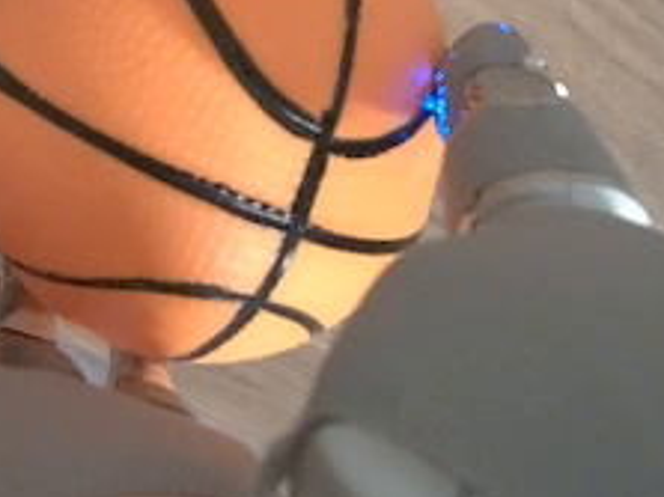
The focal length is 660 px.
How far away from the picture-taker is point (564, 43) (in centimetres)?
20.3

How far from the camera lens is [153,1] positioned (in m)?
0.100

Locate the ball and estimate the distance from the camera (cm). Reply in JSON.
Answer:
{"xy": [206, 105], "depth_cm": 10.3}

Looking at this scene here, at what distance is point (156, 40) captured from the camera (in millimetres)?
100

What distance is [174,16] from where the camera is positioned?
0.330 feet

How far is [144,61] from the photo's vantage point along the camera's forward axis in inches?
3.95

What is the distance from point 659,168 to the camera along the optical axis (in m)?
0.236

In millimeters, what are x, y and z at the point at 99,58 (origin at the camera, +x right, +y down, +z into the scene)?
(-37, -28, 100)

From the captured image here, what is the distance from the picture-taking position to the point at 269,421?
1.581 feet

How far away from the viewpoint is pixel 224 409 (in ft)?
1.585
